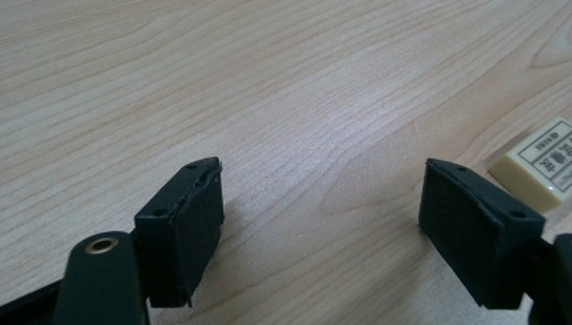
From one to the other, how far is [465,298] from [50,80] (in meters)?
0.184

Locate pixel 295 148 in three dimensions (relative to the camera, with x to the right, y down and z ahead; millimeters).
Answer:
(4, -5, 121)

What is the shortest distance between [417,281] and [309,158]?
0.182ft

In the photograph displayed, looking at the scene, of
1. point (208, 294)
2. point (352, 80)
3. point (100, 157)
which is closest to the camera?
point (208, 294)

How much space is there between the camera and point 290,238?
104 mm

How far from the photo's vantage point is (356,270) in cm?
9.9

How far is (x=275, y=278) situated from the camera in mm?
97

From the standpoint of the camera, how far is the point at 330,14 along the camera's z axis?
16.3 centimetres

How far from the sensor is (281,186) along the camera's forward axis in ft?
0.372

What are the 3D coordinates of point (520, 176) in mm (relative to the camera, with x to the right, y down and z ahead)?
(81, 5, 104)

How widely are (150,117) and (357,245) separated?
0.314ft

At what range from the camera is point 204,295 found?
95 millimetres

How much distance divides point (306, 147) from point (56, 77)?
0.116 m

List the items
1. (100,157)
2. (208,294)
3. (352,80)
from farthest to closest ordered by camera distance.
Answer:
(352,80)
(100,157)
(208,294)

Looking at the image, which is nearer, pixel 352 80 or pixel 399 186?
pixel 399 186

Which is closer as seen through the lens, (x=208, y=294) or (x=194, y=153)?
(x=208, y=294)

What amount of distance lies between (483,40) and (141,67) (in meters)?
0.168

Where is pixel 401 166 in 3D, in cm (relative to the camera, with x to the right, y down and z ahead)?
(4.5, 0.1, 11.8)

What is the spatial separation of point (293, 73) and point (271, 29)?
0.108 ft

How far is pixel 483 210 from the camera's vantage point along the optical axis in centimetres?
6.6

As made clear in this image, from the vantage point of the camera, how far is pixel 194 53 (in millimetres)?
147

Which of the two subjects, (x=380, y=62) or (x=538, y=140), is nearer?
(x=538, y=140)

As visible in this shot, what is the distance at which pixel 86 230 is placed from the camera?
0.105 meters
